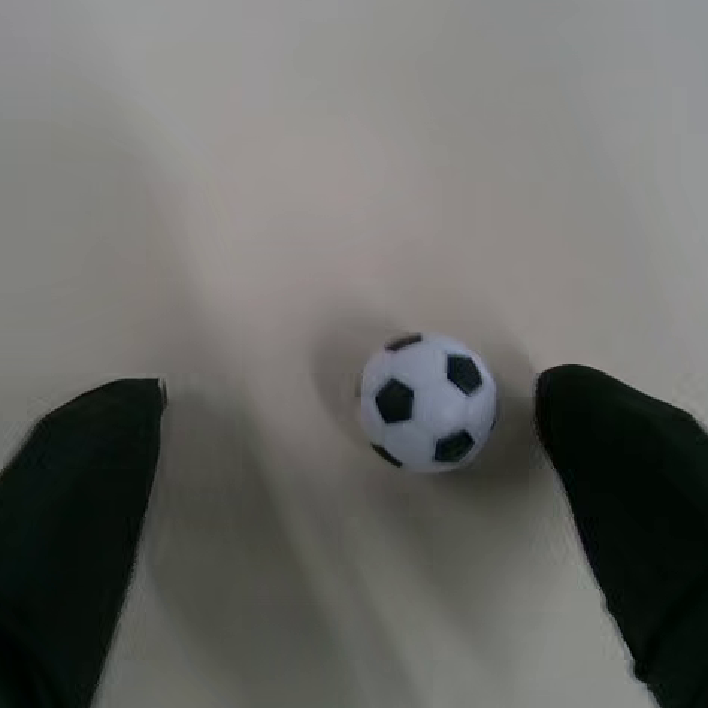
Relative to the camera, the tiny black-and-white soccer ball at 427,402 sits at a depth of 3.5 in.
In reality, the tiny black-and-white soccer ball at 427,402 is 0.8 in wide.
